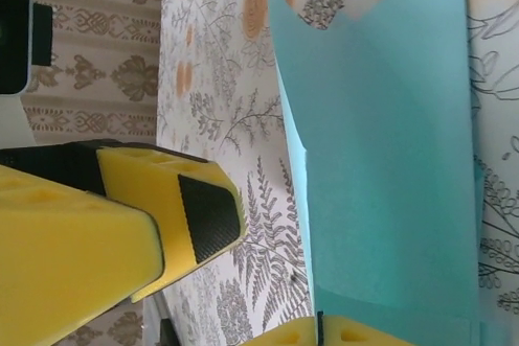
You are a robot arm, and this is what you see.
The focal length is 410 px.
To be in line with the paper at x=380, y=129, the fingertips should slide 2.1 cm to the right.
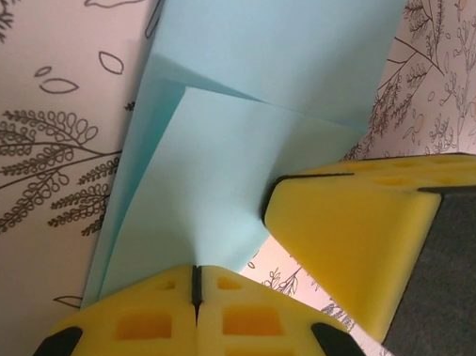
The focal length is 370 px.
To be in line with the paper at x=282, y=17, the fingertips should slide 2.1 cm to the right.
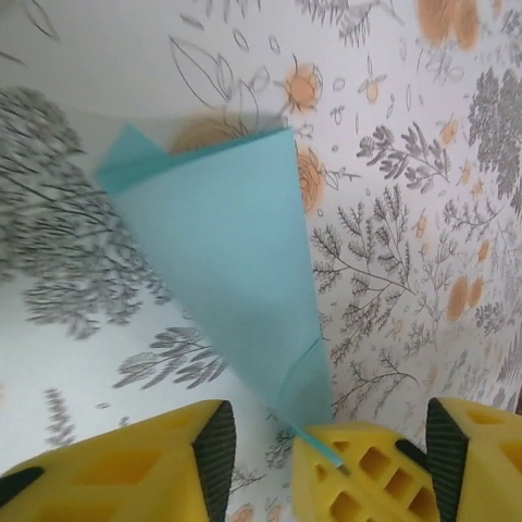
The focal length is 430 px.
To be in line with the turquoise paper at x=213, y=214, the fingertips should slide 3.9 cm to the left.
